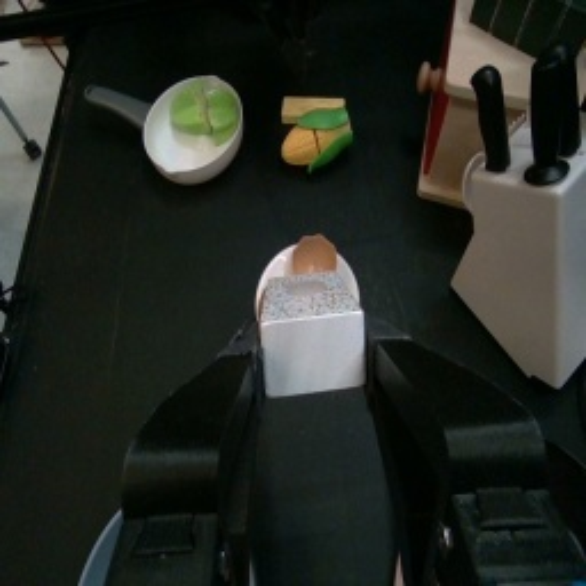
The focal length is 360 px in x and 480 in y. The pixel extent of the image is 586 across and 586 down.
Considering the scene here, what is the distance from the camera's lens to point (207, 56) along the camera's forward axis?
526mm

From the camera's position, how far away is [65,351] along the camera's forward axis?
359 mm

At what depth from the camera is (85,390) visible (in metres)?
0.341

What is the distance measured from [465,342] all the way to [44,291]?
0.439 meters

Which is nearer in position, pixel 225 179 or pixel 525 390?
pixel 525 390

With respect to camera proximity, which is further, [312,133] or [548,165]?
[312,133]

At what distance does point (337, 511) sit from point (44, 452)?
262 millimetres

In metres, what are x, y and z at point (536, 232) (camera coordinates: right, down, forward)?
(0.168, -0.031, 0.247)

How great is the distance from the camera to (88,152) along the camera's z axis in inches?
18.63

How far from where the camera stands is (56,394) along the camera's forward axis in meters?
0.341

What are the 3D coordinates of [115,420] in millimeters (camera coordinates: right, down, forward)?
(-164, 89, 327)

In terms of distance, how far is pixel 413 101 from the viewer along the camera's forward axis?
1.517ft

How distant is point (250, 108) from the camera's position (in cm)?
47.8

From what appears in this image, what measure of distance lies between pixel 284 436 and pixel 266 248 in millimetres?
153

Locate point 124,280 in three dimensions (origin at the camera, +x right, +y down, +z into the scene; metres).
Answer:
(-0.184, -0.009, 0.387)

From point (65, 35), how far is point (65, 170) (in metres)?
0.214

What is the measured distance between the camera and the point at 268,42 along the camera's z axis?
529mm

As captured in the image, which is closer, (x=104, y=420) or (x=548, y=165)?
(x=548, y=165)

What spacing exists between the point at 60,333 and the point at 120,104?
232 mm

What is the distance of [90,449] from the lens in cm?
31.7

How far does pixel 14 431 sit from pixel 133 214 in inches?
7.97
